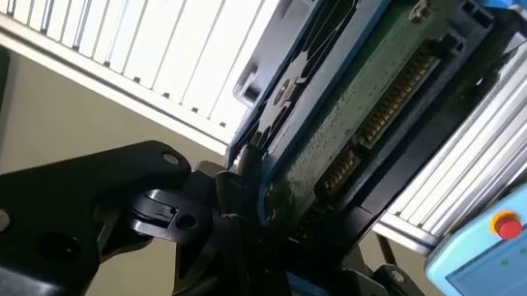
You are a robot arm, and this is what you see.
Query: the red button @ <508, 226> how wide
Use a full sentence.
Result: Side to side, the width of the red button @ <508, 226> is about 31mm.
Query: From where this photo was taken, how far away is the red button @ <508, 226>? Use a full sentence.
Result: The z-distance from the camera to the red button @ <508, 226> is 480mm.
